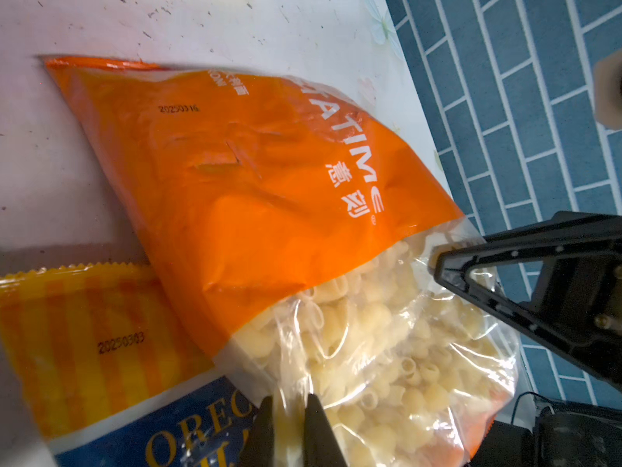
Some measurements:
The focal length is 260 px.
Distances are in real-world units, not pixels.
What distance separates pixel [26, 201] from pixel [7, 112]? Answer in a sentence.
Measured point to point, pixel [26, 201] and pixel [7, 112] are 39 mm apart.
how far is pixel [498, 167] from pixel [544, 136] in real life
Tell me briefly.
The estimated distance from pixel [498, 167] to pixel [544, 136] is 66 mm.
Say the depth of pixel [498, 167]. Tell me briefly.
The camera sees pixel [498, 167] at a depth of 485 mm.
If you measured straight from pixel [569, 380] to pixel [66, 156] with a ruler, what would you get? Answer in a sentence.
Measured point to point, pixel [569, 380] and pixel [66, 156] are 812 mm apart.
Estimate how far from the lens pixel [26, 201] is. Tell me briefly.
Pixel [26, 201] appears at a camera distance of 107 mm.
